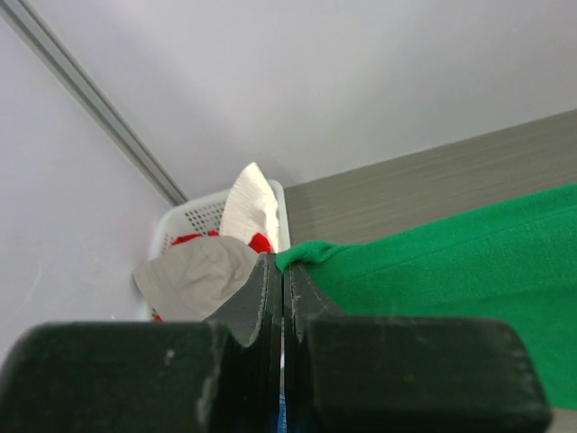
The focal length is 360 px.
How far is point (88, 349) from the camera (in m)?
0.033
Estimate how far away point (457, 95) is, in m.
0.643
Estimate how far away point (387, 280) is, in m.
0.151
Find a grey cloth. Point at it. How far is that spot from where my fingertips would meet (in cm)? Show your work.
Where the fingertips would meet: at (281, 261), depth ≈ 14.9 cm
Grey cloth: at (189, 281), depth ≈ 55.5 cm
Ahead = object depth − fingertip depth = 55.5 − 14.9 = 40.6 cm
Right of the fingertips ≈ -15.3 cm
Down from the fingertips ≈ 8.1 cm
Straight-line distance = √(ahead² + right² + down²) = √(40.6² + (-15.3)² + 8.1²) = 44.1 cm
